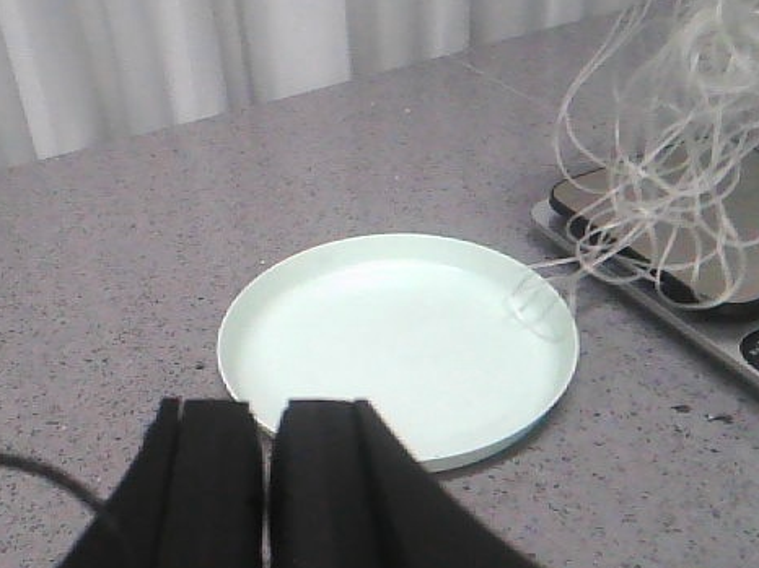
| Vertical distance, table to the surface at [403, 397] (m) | 0.00 |
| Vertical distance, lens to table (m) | 0.28 |
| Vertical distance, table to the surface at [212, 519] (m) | 0.21 |
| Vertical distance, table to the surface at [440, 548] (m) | 0.22 |
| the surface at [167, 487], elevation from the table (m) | 0.21 |
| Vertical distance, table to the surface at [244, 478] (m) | 0.21 |
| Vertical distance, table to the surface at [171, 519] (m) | 0.21 |
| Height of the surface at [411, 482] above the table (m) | 0.21 |
